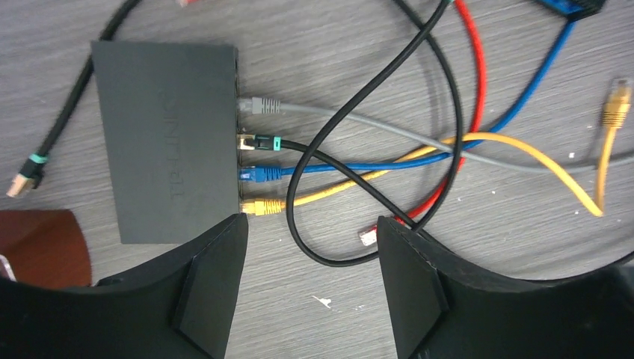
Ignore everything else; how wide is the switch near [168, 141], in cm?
About 10.0 cm
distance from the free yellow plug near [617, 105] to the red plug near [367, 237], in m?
About 0.250 m
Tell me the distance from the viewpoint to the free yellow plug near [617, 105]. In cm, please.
About 28.3 cm
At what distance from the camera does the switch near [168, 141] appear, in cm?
About 24.9 cm
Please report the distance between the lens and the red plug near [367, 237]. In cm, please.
About 30.3 cm
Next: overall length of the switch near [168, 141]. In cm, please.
About 15.8 cm
